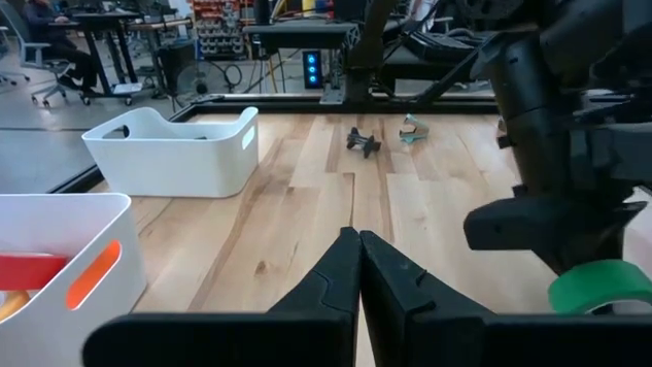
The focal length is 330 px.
**What's the camera depth reading for the point at 545,298?
(A) 26.1 cm
(B) 57.0 cm**
A

**How far from the camera would you say the point at 570,135 is?
(A) 11.5 cm
(B) 20.5 cm**
B

**Now find how far the point at 327,229 is from the point at 221,286.
(A) 12.4 cm
(B) 5.9 cm
(C) 1.3 cm
(D) 2.8 cm**
A

**what is distance of the point at 138,112 to the camera
(A) 16.4 cm
(B) 51.7 cm
(C) 29.1 cm
(D) 9.2 cm**
B

**Tell me the distance from the camera to the point at 221,286.
(A) 60.2 cm
(B) 41.9 cm
(C) 29.2 cm
(D) 20.3 cm**
C

**Tell me: the point at 76,54 or the point at 327,229, which is nearer the camera?
(A) the point at 327,229
(B) the point at 76,54**
A

**How far does the point at 163,287 lie from the point of view of this shot?
(A) 14.7 cm
(B) 3.7 cm
(C) 29.4 cm
(D) 7.4 cm**
C

